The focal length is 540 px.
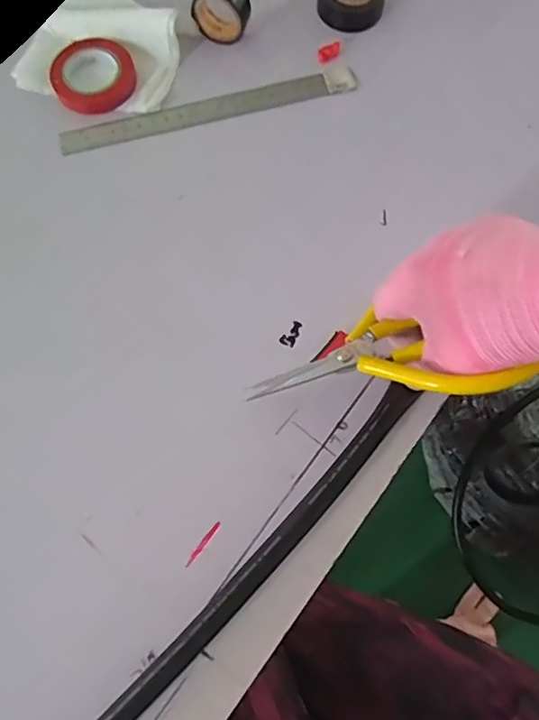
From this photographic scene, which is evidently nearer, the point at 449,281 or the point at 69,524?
the point at 449,281

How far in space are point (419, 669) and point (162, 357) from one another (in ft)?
1.209

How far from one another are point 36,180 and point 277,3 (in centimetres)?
28.6

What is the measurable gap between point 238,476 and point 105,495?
0.133 m

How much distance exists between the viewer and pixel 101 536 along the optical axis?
1.536ft

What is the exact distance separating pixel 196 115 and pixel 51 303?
257 millimetres

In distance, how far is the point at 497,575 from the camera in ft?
3.101

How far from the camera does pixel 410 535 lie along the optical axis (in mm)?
1067

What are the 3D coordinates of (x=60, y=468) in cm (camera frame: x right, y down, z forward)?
(-18.7, 9.7, 48.7)

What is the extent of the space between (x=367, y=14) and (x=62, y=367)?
1.327 feet

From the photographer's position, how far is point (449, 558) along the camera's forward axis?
104.9 cm

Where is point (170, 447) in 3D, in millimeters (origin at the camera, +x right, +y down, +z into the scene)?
(-100, 88, 550)

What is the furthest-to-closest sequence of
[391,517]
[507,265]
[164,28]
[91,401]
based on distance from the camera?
[391,517] > [91,401] > [164,28] > [507,265]

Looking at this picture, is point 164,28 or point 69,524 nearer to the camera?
point 164,28

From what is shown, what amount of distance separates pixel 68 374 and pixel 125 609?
22.6 cm

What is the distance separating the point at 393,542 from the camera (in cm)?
107.0

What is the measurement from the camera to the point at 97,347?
55.8 cm

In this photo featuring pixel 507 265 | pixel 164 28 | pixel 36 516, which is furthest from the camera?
pixel 36 516

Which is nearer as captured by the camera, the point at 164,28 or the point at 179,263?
the point at 164,28

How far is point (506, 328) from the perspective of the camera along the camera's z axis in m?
0.246

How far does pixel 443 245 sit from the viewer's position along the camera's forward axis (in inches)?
10.64

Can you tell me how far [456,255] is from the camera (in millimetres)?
263

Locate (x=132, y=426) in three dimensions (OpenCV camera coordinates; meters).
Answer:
(-0.138, 0.066, 0.544)
